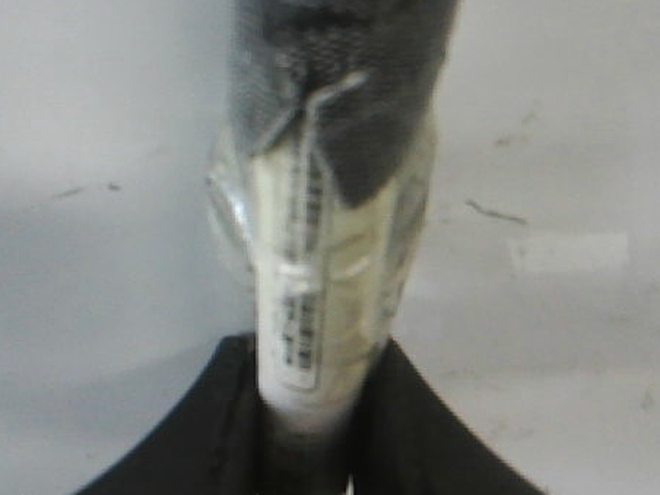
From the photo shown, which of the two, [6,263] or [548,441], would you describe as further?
[548,441]

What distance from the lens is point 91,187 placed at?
0.343 ft

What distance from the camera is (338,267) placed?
3.21 inches

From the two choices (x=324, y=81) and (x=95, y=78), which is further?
(x=95, y=78)

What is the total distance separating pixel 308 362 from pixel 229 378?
1.6 cm

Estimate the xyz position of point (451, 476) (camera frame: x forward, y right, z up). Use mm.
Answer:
(81, 13, -25)

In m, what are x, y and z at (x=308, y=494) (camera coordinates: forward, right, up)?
(0.113, -0.003, -0.038)

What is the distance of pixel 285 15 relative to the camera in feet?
0.205

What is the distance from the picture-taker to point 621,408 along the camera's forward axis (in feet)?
0.462

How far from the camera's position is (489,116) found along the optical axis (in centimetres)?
10.0

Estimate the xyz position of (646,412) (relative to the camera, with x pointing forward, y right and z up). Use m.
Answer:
(0.142, 0.061, -0.032)

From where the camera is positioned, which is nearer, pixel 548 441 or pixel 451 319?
pixel 451 319

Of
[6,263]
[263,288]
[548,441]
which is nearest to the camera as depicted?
[263,288]

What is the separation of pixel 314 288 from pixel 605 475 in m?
0.101

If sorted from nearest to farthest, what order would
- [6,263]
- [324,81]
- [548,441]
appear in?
[324,81] → [6,263] → [548,441]

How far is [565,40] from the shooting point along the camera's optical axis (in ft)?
0.309

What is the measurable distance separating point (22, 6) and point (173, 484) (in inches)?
2.37

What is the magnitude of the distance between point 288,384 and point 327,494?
0.027 metres

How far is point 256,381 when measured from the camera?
10.6 centimetres

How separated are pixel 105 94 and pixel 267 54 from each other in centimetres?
3.9

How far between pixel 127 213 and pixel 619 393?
9.6 centimetres

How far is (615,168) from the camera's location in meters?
0.107

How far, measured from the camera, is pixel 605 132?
10.3 cm
